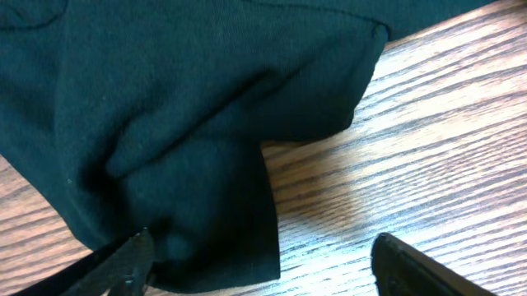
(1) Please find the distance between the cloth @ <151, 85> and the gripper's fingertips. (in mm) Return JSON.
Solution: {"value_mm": 66}
